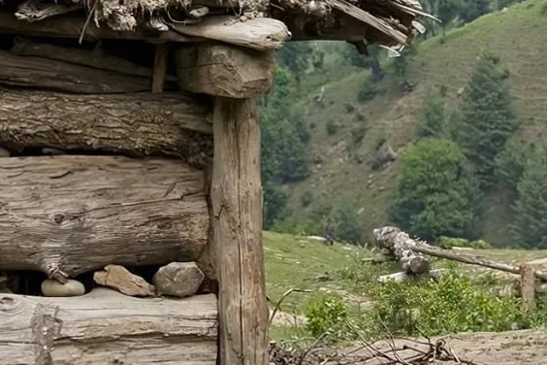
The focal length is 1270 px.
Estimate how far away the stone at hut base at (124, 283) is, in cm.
689.5
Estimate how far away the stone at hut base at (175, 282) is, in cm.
698.4
